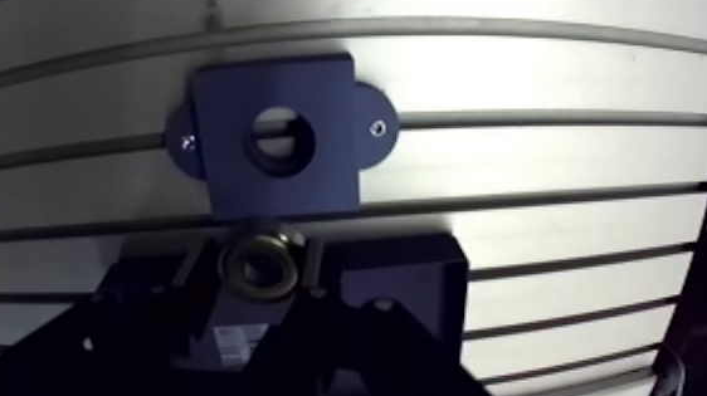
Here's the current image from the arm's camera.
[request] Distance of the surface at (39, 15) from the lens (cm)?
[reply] Depth: 20.6 centimeters.
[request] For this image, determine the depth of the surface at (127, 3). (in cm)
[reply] Roughly 21.1 centimeters.
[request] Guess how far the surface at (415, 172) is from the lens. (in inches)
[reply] 10.3 inches, roughly.
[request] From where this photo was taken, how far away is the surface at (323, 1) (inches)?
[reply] It's 8.7 inches away.
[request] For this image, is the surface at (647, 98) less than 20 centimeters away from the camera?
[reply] no
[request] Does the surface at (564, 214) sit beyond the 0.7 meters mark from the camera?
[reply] no
